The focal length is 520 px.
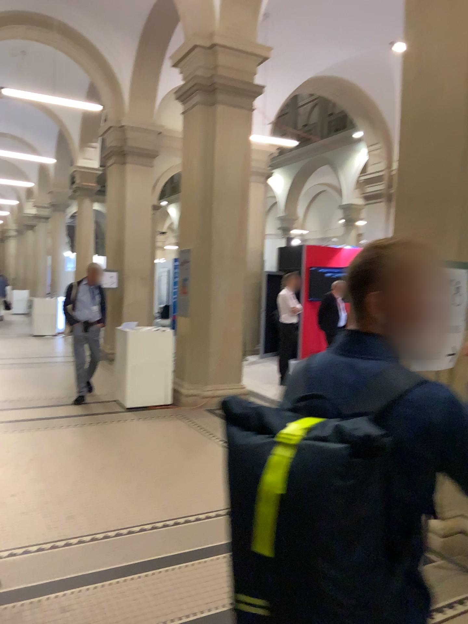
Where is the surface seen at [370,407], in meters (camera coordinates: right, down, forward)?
(0.28, 0.20, 1.08)

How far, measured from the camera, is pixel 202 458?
480 cm

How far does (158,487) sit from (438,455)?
11.0ft

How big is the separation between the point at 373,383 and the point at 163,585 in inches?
88.8

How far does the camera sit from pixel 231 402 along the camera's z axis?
46.2 inches

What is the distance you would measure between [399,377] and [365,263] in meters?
0.27

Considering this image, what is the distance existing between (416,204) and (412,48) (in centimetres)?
103

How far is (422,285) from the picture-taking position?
45.4 inches

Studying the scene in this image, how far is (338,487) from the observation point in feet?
3.11

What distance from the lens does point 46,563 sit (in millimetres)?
2973

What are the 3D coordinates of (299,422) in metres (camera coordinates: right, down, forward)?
(0.13, 0.23, 1.06)

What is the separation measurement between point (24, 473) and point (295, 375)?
373 centimetres

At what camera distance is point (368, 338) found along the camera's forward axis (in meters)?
1.18

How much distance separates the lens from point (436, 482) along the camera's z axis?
1.14 m

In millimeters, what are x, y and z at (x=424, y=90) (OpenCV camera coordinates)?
(1240, -1442, 3398)

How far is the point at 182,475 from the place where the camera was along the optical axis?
4.35 m

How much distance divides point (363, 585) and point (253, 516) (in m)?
0.23

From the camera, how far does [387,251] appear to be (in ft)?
3.82
